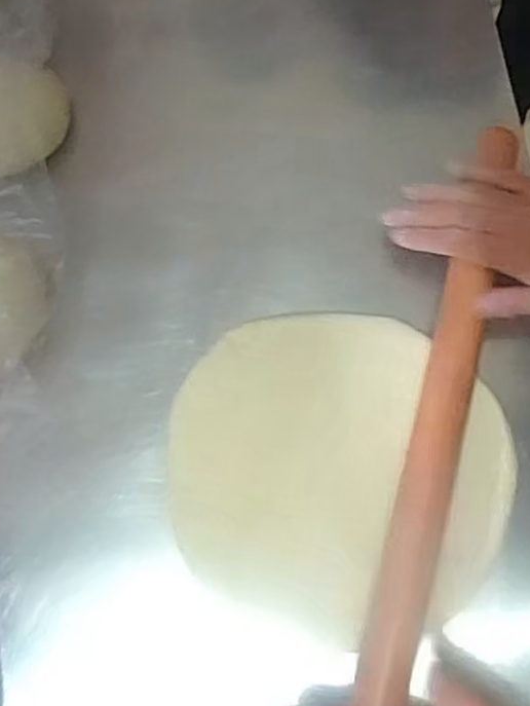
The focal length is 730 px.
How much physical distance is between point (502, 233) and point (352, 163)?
0.477 ft

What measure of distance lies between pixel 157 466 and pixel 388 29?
402mm

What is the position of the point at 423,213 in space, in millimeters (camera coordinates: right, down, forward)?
(111, -98, 496)

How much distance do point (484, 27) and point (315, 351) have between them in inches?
13.22

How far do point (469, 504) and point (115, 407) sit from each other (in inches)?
9.72

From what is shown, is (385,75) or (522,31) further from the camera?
(522,31)

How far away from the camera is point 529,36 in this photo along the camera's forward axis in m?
1.02

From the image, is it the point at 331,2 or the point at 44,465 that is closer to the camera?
the point at 44,465

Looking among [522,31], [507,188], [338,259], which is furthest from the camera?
[522,31]

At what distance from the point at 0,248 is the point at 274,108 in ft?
0.77

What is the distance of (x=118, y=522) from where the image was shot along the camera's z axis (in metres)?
0.53

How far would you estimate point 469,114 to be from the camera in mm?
572

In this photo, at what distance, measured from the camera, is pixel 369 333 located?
517mm

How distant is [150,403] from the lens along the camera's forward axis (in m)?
0.54

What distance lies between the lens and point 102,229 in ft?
1.83

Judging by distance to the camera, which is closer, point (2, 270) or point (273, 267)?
point (2, 270)

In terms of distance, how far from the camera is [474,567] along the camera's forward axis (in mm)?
490

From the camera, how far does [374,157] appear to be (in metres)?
0.56

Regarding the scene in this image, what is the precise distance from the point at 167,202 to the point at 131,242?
40 mm

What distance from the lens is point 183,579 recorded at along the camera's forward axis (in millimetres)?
528

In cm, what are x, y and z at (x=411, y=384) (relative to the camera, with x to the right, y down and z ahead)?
(10.2, 1.9, 51.3)

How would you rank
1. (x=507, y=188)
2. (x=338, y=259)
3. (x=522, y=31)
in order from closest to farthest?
(x=507, y=188)
(x=338, y=259)
(x=522, y=31)

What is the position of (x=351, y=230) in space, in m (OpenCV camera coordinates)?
(0.066, -0.094, 0.547)
